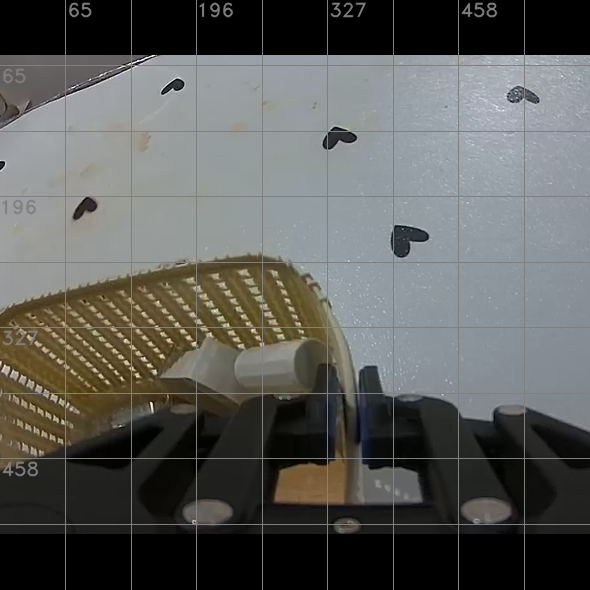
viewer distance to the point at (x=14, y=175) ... 0.476 m
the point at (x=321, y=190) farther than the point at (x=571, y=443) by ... 0.266 m
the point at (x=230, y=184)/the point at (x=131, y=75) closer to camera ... the point at (x=230, y=184)
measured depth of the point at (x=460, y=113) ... 0.340 m
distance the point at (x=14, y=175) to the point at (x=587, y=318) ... 0.573 m
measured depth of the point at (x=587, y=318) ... 0.232 m
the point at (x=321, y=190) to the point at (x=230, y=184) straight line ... 0.076 m
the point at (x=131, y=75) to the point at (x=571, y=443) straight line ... 0.593 m
